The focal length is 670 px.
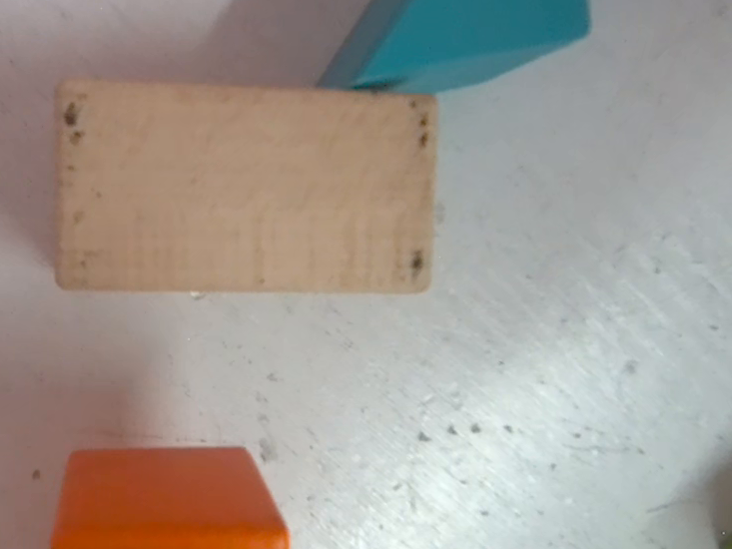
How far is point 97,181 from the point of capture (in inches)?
3.64

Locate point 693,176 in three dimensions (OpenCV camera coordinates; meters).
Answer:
(0.061, -0.018, 0.162)

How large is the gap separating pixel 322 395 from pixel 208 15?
7.1cm

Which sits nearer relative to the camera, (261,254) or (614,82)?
(261,254)

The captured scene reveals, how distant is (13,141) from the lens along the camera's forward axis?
0.360 ft

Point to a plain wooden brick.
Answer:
[241,185]

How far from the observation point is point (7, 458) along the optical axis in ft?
0.37

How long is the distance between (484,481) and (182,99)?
0.317 feet

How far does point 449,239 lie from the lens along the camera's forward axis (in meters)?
0.14

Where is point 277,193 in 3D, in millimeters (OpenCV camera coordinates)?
(-14, -12, 103)

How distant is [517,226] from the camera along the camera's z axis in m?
0.15

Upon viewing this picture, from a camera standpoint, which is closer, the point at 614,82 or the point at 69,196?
the point at 69,196

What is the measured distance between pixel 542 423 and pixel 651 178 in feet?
0.17

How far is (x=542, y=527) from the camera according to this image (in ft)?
0.51

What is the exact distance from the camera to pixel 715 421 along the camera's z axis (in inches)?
6.64

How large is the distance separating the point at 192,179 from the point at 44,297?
40mm

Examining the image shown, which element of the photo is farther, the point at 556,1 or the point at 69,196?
the point at 556,1

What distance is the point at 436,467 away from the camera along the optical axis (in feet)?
0.48
